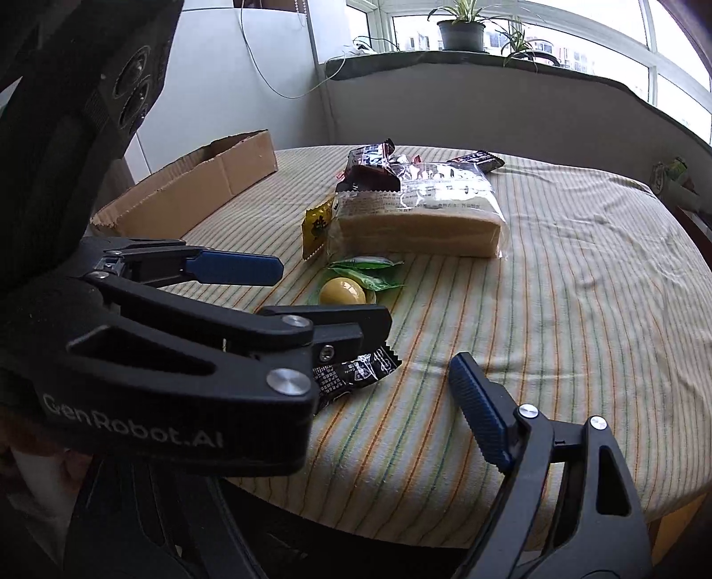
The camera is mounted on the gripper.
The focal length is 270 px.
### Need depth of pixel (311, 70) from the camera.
About 65.9 centimetres

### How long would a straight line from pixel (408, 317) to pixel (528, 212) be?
About 16.5 centimetres

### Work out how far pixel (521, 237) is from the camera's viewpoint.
About 18.0 centimetres

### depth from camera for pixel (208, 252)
About 12.6 centimetres

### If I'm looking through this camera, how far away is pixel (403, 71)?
About 59.9 centimetres

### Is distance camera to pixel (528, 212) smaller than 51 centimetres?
Yep

